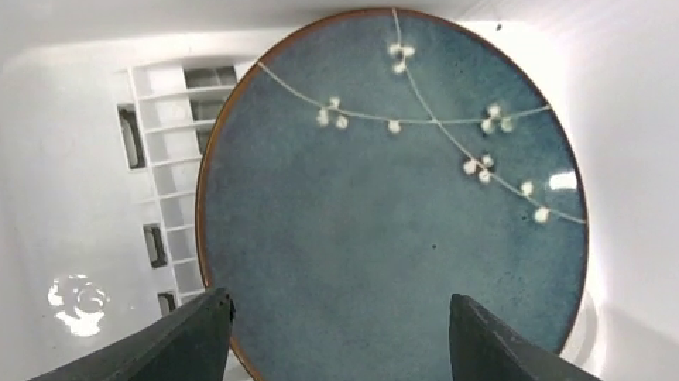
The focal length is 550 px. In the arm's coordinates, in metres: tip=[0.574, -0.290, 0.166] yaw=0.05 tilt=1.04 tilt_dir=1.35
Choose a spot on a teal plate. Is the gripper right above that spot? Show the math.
Teal plate: at (393, 220)
Going straight down, the gripper lands at: (255, 299)
Gap right in the image ≈ 0.072 m
Gap up in the image ≈ 0.040 m
Image right, in the arm's axes = (cos(yaw), sin(yaw)) = (cos(0.05), sin(0.05)) = (0.999, 0.050)
Image up, in the arm's axes = (-sin(yaw), cos(yaw)) = (-0.050, 0.999)
Move = gap right × image right + gap up × image up = 0.072 × (0.999, 0.050) + 0.040 × (-0.050, 0.999) = (0.070, 0.044) m
Goal = tip + move = (0.574, -0.290) + (0.070, 0.044) = (0.644, -0.246) m
Length of the move = √(0.070² + 0.044²) = 0.083 m
Lined up (within 0.02 m)? 0.083 ≥ 0.02, so no
